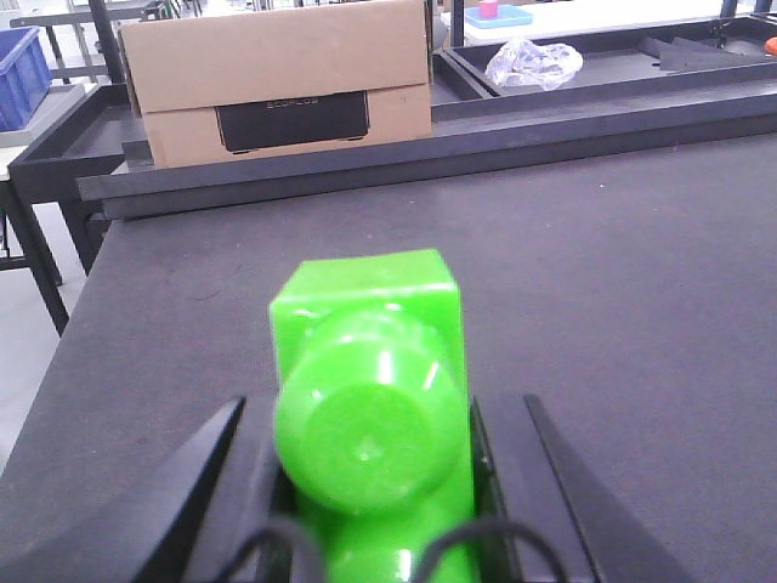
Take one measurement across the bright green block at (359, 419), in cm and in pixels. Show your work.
Actual span ≈ 2.8 cm
Endpoints: (275, 426), (469, 412)
Apparent span = √((469 − 275)² + (426 − 412)²) = 195 px
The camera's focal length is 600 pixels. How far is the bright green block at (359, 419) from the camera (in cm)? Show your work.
Distance from the camera = focal length × actual span / apparent span = 600 × 2.8 / 195 = 8.6 cm
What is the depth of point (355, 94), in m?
1.017
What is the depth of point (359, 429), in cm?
8.3
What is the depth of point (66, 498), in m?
0.545
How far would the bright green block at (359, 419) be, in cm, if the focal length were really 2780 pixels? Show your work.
Distance from the camera = focal length × actual span / apparent span = 2780 × 2.8 / 195 = 39.9 cm
